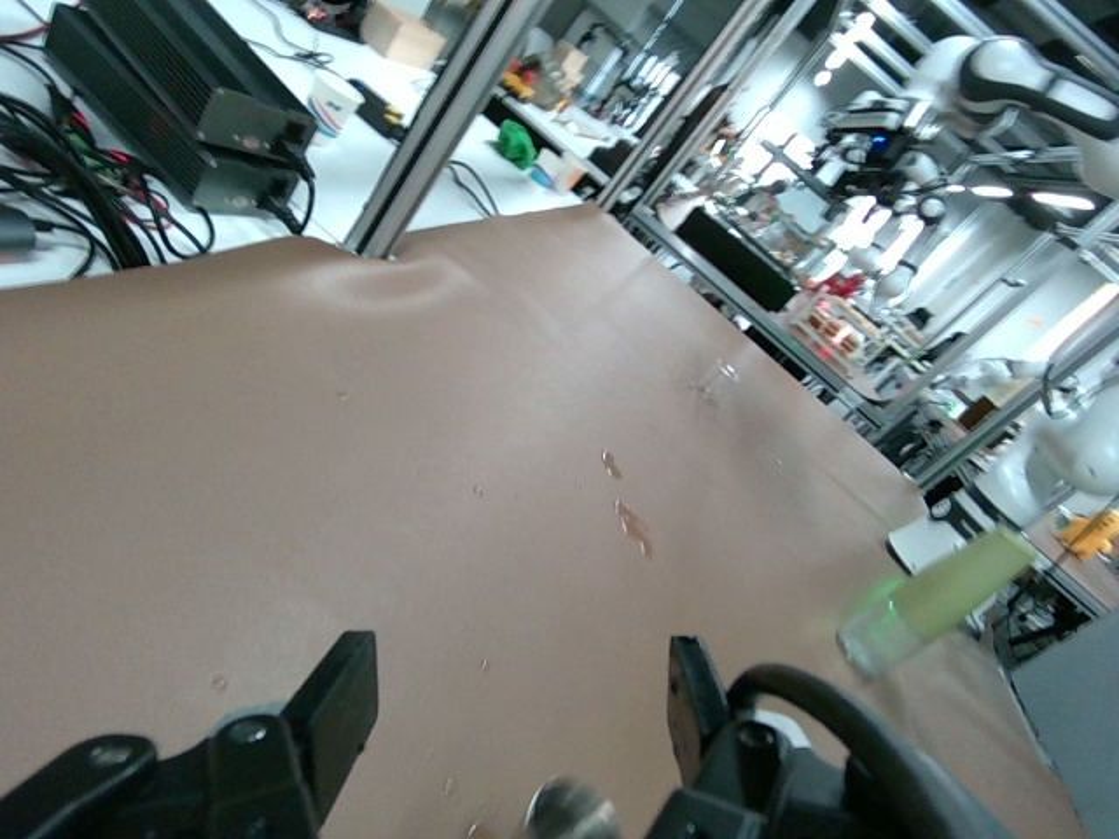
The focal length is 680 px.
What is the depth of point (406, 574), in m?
0.484
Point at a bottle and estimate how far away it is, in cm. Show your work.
Pixel: (936, 593)
Edge pixels: (845, 654), (1023, 539)
Apparent span = sqrt((1023 - 845)^2 + (654 - 539)^2) = 212 px
Actual span: about 24.0 cm
Depth = focal length * actual span / apparent span = 680 * 24.0 / 212 = 77.0 cm
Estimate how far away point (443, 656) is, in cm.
45.1
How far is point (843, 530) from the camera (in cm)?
117.2
